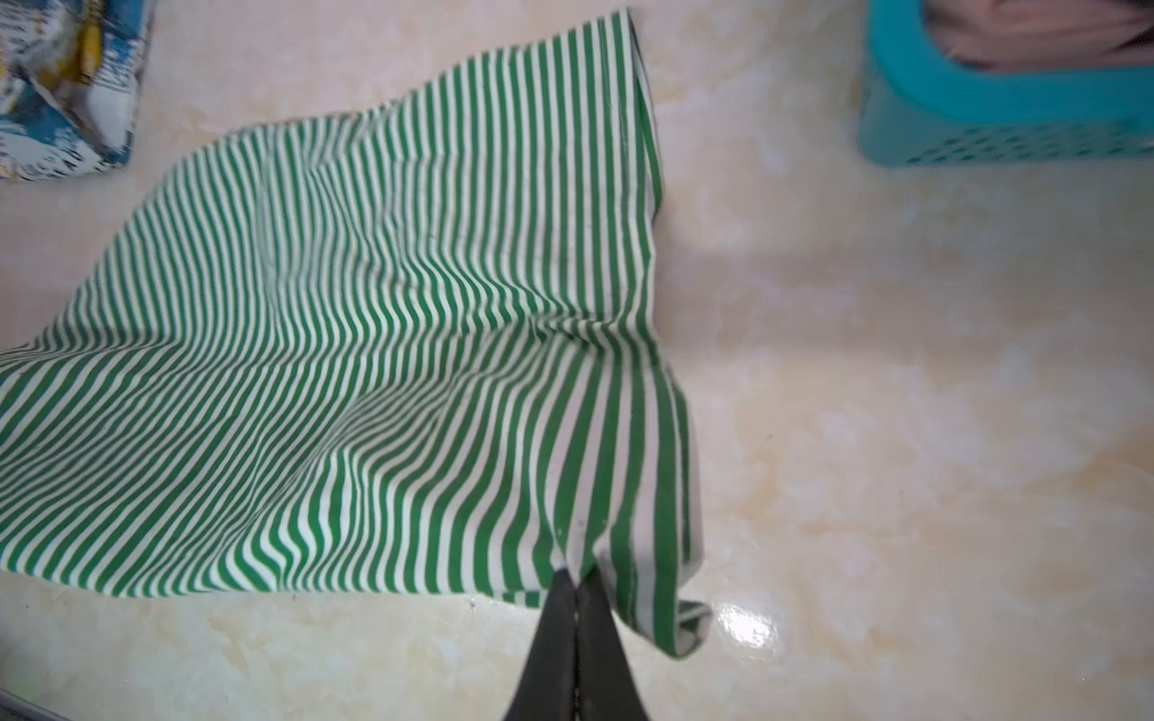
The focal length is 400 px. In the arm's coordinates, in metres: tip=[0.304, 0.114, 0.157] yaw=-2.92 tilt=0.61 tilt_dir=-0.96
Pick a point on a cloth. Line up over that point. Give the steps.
Cloth: pixel (346, 384)
Going straight down, the gripper lands at: (631, 473)
Offset right in the picture ≈ -0.193 m
Offset up in the picture ≈ 0.051 m
Picture right, in the arm's axes = (cos(yaw), sin(yaw)) = (cos(-2.92), sin(-2.92)) = (-0.976, -0.220)
Picture up, in the arm's axes = (-sin(yaw), cos(yaw)) = (0.220, -0.976)
Move = offset right · picture right + offset up · picture up = -0.193 · (-0.976, -0.220) + 0.051 · (0.220, -0.976) = (0.200, -0.007) m
New position = tip + move = (0.304, 0.114) + (0.200, -0.007) = (0.504, 0.107) m
Distance to move = √(0.200² + (-0.007)²) = 0.200 m
Lined up already (within 0.02 m)? 0.200 ≥ 0.02, so no
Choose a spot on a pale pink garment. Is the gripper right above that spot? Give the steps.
Pale pink garment: pixel (1007, 36)
Going straight down, the gripper lands at: (631, 473)
Offset right in the picture ≈ 0.121 m
Offset up in the picture ≈ 0.139 m
Picture right, in the arm's axes = (cos(yaw), sin(yaw)) = (cos(-2.92), sin(-2.92)) = (-0.976, -0.220)
Picture up, in the arm's axes = (-sin(yaw), cos(yaw)) = (0.220, -0.976)
Move = offset right · picture right + offset up · picture up = 0.121 · (-0.976, -0.220) + 0.139 · (0.220, -0.976) = (-0.088, -0.162) m
New position = tip + move = (0.304, 0.114) + (-0.088, -0.162) = (0.216, -0.048) m
Distance to move = √((-0.088)² + (-0.162)²) = 0.184 m
Lined up (within 0.02 m)? 0.184 ≥ 0.02, so no
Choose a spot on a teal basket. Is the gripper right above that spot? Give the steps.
Teal basket: pixel (943, 113)
Going straight down, the gripper lands at: (631, 473)
Offset right in the picture ≈ 0.105 m
Offset up in the picture ≈ 0.119 m
Picture right, in the arm's axes = (cos(yaw), sin(yaw)) = (cos(-2.92), sin(-2.92)) = (-0.976, -0.220)
Picture up, in the arm's axes = (-sin(yaw), cos(yaw)) = (0.220, -0.976)
Move = offset right · picture right + offset up · picture up = 0.105 · (-0.976, -0.220) + 0.119 · (0.220, -0.976) = (-0.076, -0.139) m
New position = tip + move = (0.304, 0.114) + (-0.076, -0.139) = (0.228, -0.025) m
Distance to move = √((-0.076)² + (-0.139)²) = 0.158 m
Lined up (within 0.02 m)? 0.158 ≥ 0.02, so no
